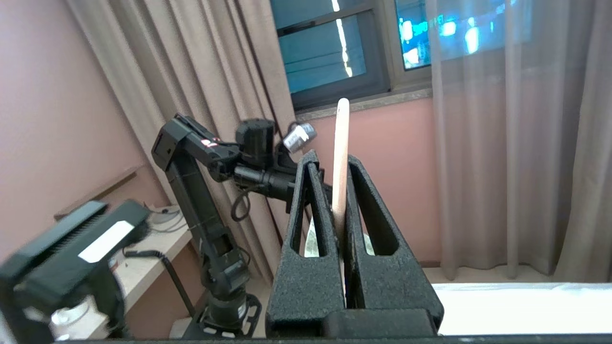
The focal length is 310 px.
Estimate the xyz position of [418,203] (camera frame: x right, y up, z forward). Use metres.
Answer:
(0.617, -0.166, 1.691)

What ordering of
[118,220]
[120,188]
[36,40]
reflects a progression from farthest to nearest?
[120,188] → [36,40] → [118,220]

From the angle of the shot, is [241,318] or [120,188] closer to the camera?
[241,318]

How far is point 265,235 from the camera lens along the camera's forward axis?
5.758 ft

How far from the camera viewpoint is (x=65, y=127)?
1.36 meters

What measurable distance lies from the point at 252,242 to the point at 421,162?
1066 mm

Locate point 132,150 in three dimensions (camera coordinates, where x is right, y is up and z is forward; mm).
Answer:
(-948, 125, 1679)

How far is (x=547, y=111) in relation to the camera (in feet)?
4.32

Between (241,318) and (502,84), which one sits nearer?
(241,318)

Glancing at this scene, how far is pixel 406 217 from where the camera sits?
174.9 centimetres

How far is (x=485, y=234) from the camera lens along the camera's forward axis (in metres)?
1.62

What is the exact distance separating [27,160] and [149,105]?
0.56 m

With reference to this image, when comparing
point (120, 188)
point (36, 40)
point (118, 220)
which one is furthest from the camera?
point (120, 188)

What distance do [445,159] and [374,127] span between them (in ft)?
1.23

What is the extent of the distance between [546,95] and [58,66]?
213.4 centimetres

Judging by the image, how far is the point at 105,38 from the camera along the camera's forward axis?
1475 mm

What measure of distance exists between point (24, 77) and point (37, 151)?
301mm

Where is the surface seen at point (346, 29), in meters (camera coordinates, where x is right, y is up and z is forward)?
(0.196, 0.695, 1.485)

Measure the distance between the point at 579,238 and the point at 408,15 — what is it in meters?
1.31

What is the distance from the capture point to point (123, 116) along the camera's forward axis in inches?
65.05

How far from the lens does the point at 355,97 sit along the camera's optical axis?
5.142 ft

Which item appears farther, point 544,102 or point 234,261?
point 544,102

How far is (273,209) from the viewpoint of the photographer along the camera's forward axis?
1678 mm
